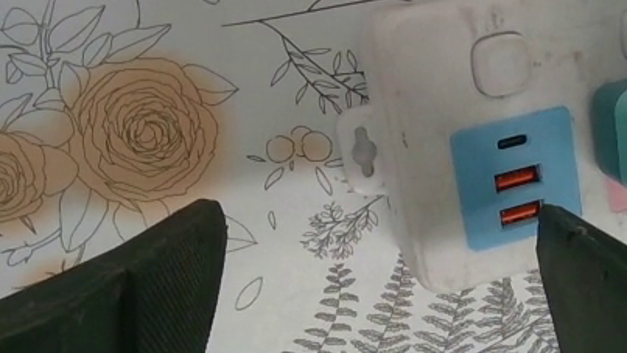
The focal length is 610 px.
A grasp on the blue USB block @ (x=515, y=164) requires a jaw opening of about 1.3 inches.
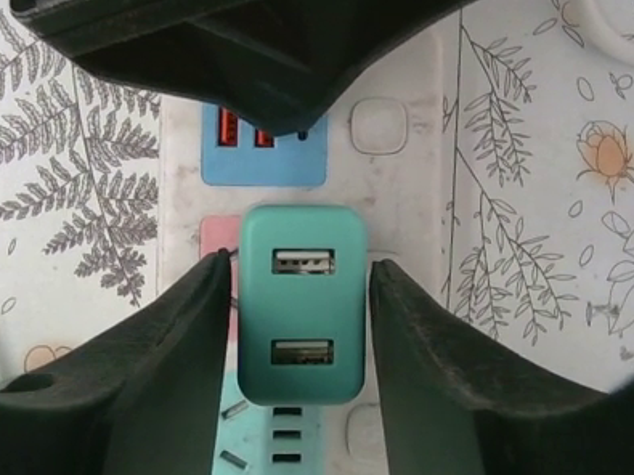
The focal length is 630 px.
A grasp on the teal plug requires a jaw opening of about 1.0 inches.
